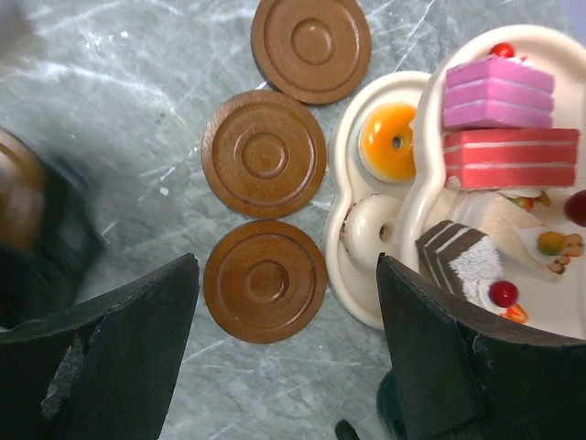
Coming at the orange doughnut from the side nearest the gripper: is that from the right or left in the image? Left
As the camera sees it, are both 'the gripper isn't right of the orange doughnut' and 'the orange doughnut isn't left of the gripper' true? Yes
